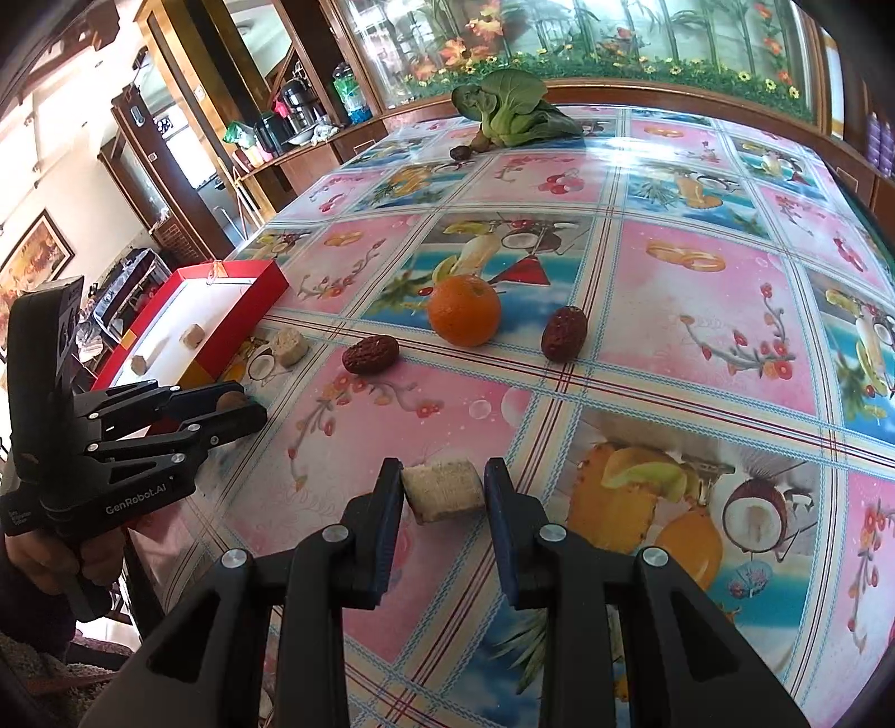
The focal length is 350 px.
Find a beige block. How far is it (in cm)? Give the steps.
Position in the image: (443, 494)
Endpoints: (438, 460), (448, 517)
Size in the image = √((448 - 438)² + (517 - 460)²) = 58 px
Physical size ≈ 2.0 cm
Depth = focal length × physical size / size in the image = 350 × 2.0 / 58 = 12.1 cm
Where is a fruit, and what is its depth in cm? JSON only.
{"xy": [230, 399], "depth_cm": 18.2}
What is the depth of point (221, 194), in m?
3.310
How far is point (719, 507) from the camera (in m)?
0.090
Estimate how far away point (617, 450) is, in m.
0.119
